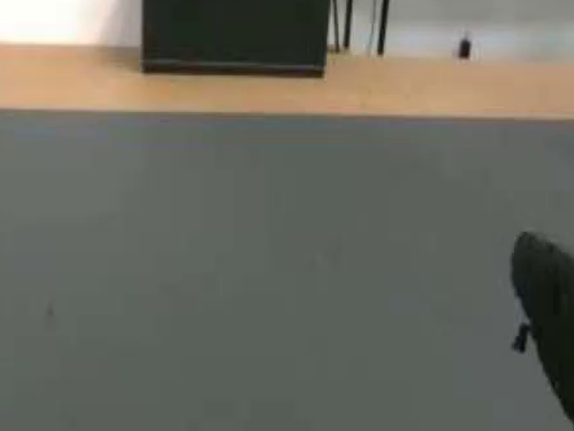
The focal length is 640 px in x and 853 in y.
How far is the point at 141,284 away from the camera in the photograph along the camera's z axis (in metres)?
0.314

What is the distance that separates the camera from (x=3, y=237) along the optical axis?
0.333 m

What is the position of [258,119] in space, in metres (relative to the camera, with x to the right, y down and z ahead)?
(-0.026, -0.063, 0.549)

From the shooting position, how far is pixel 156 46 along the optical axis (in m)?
0.640

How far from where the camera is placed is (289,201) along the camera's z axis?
0.418 meters

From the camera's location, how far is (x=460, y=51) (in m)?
3.086

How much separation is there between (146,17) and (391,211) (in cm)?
32.9

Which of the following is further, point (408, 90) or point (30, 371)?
point (408, 90)

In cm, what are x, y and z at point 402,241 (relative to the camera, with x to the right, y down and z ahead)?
(6.8, 1.2, 38.8)

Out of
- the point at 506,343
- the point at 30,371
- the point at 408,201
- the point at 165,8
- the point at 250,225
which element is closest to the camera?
the point at 30,371

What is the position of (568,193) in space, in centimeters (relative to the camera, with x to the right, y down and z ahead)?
(20.0, -1.2, 48.2)

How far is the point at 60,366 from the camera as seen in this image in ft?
0.834

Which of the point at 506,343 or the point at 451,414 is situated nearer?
the point at 451,414

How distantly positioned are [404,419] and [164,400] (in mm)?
96

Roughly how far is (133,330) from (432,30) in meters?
2.919

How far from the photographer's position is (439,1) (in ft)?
9.825

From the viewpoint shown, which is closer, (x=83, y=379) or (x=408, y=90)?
(x=83, y=379)

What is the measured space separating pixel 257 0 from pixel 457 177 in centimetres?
27.1

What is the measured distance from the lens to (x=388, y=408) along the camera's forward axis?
263 mm

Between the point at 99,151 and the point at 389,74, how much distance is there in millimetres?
393

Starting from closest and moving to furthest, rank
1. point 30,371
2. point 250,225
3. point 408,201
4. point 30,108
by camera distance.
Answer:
point 30,371 < point 250,225 < point 408,201 < point 30,108

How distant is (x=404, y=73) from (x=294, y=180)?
33.9cm

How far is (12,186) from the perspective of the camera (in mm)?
385
